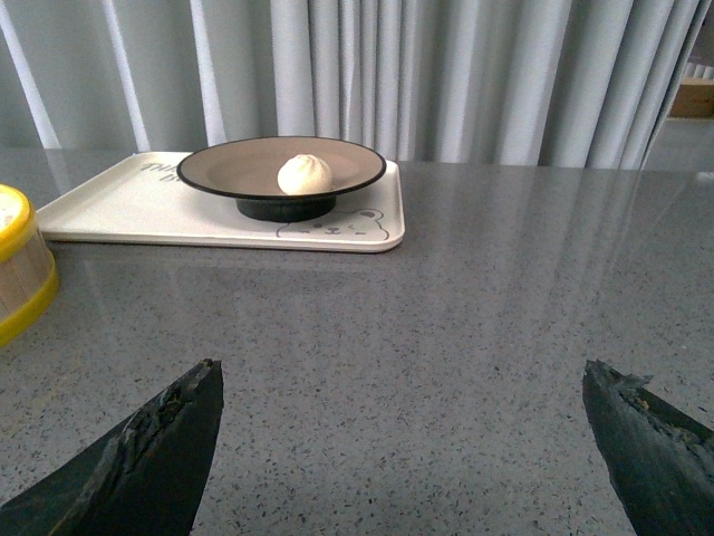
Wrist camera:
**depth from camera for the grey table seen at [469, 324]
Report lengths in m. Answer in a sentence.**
The z-distance from the camera to the grey table seen at [469, 324] is 0.330 metres.

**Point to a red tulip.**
I don't see the red tulip anywhere in the frame.

